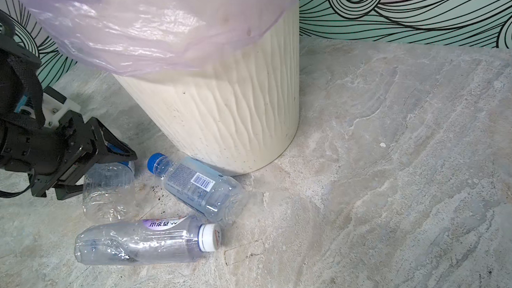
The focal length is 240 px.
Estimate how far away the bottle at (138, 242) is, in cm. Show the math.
Actual size ~ 19.0 cm
Edge pixels: (74, 248), (221, 236)
Apparent size = sqrt((221 - 74)**2 + (248 - 236)**2) = 147 px
Depth = focal length * actual size / apparent size = 240 * 19.0 / 147 = 31.0 cm
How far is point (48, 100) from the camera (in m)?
0.333
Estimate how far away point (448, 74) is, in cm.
41.6
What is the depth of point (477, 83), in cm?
39.5
